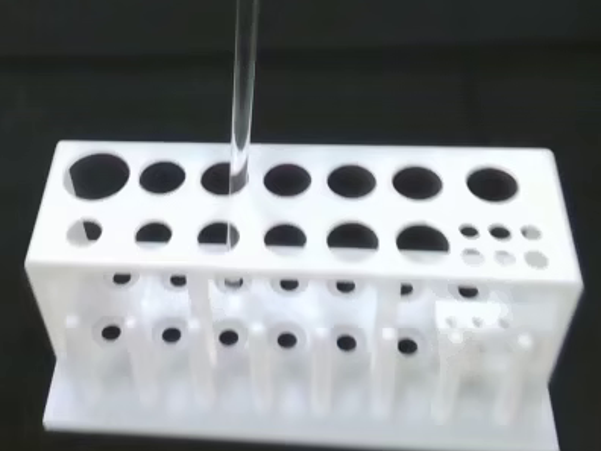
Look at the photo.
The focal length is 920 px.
Tell me the width of the rack @ (x=310, y=261) in the real world. Use millimetres. No need to be exact. Answer: 135
If you measured the rack @ (x=310, y=261) with a tape, what would you get along its longest side? Use millimetres. No need to be exact. Answer: 226
